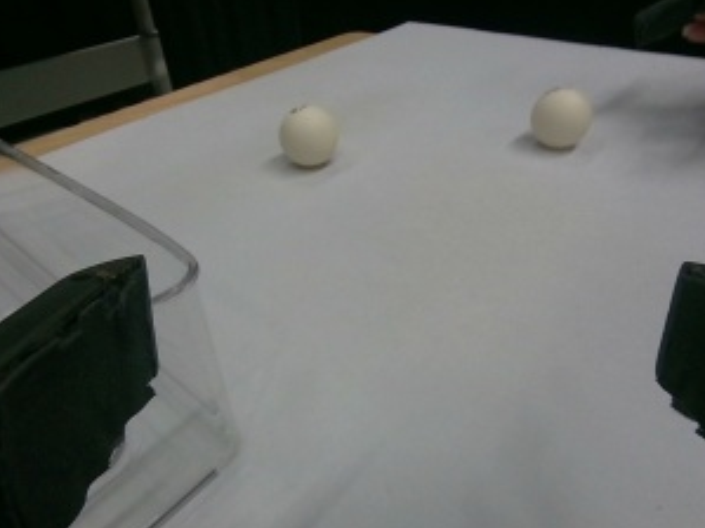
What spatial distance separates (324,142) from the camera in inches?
13.36

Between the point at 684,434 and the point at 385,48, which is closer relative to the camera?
the point at 684,434

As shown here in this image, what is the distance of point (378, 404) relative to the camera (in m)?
0.196

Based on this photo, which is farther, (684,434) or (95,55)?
(95,55)

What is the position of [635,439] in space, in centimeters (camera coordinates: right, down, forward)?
(10.0, 6.2, 17.9)

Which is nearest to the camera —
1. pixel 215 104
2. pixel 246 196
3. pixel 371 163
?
pixel 246 196

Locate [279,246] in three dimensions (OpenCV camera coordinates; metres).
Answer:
(-0.040, -0.010, 0.283)

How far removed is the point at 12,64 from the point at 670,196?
175.4 centimetres

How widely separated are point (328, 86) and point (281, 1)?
136.5cm

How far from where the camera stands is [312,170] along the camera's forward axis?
0.353 meters

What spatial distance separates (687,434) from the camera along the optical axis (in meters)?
0.179

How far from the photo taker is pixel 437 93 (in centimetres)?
46.6

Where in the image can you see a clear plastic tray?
(3,246)

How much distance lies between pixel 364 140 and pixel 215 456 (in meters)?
0.271

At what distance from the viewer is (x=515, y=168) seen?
1.119ft

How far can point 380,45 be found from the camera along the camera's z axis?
59.7 cm

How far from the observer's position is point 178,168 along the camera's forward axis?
1.198ft

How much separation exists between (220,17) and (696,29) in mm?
1604
